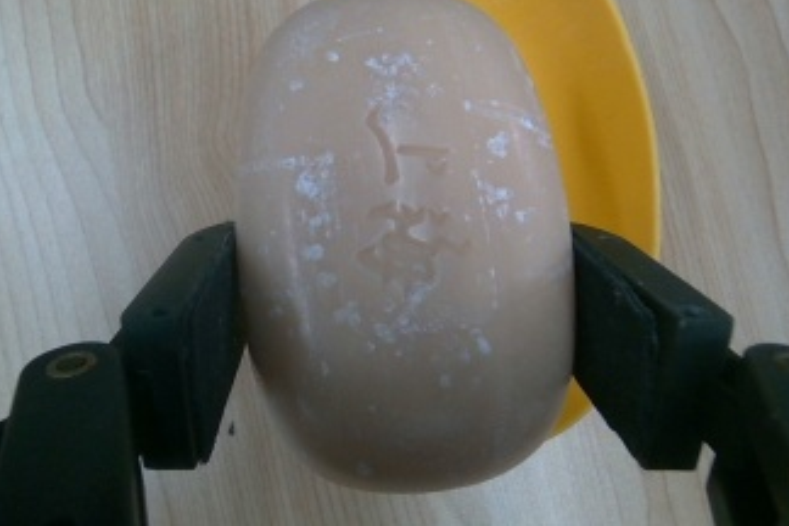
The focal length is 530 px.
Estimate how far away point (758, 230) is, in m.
0.160
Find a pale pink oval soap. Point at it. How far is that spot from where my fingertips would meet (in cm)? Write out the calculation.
Where the fingertips would meet: at (398, 274), depth ~ 11.2 cm
Pale pink oval soap: at (405, 259), depth ~ 7.4 cm
Forward = object depth - fingertip depth = 7.4 - 11.2 = -3.8 cm
Right of the fingertips ~ -0.2 cm
Down from the fingertips ~ -0.5 cm
Distance = sqrt(forward**2 + right**2 + down**2) = sqrt((-3.8)**2 + (-0.2)**2 + (-0.5)**2) = 3.8 cm
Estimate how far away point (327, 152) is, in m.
0.077
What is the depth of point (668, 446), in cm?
7.1
